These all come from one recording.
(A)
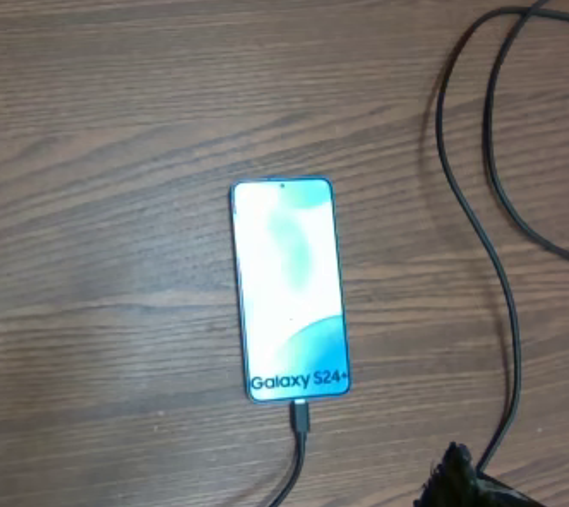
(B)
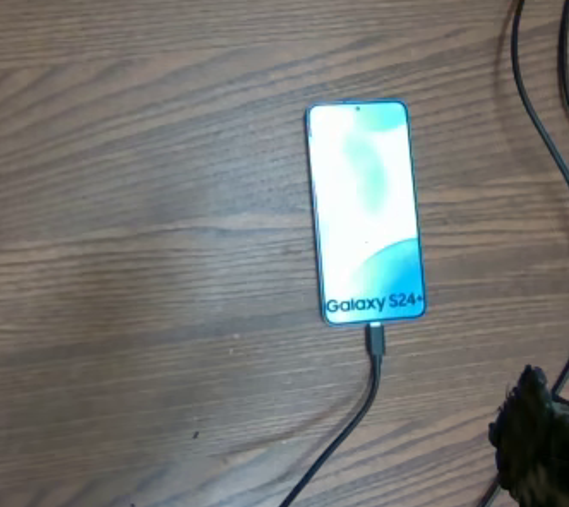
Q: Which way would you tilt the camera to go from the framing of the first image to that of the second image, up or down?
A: down
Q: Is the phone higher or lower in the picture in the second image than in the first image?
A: higher
